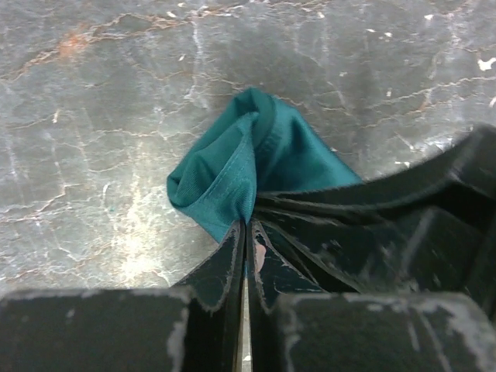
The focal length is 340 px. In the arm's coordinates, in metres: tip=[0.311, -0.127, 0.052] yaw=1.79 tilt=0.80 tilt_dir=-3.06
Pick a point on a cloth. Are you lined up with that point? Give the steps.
Cloth: at (207, 182)
Going straight down, the gripper lands at: (236, 213)
Offset right in the image ≈ -0.017 m
Offset up in the image ≈ 0.020 m
Image right, in the arm's axes = (cos(yaw), sin(yaw)) = (cos(1.79), sin(1.79)) = (-0.217, 0.976)
Image up, in the arm's axes = (-sin(yaw), cos(yaw)) = (-0.976, -0.217)
Move = offset right * image right + offset up * image up = -0.017 * (-0.217, 0.976) + 0.020 * (-0.976, -0.217) = (-0.016, -0.021) m
Goal = tip + move = (0.311, -0.127) + (-0.016, -0.021) = (0.295, -0.148) m
Distance to move = sqrt((-0.016)^2 + (-0.021)^2) = 0.026 m
Lined up (within 0.02 m)? 0.026 >= 0.02, so no
